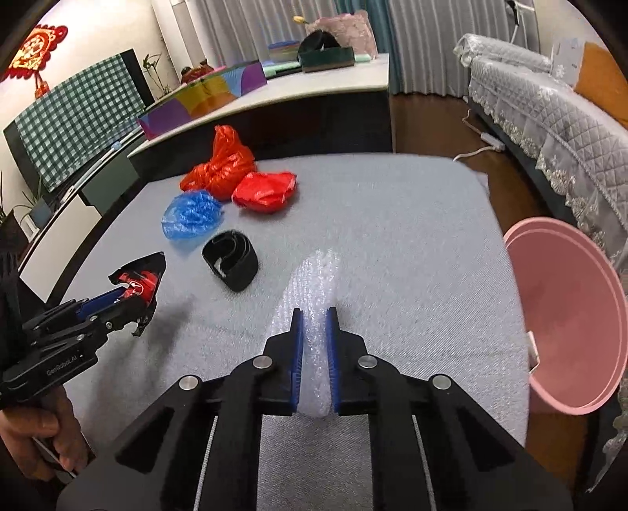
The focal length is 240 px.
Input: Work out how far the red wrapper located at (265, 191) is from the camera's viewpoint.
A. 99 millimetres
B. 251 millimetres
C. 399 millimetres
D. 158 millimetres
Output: B. 251 millimetres
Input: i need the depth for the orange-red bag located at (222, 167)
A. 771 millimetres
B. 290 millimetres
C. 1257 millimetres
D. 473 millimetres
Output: B. 290 millimetres
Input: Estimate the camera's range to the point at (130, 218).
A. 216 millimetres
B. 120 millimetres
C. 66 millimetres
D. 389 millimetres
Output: D. 389 millimetres
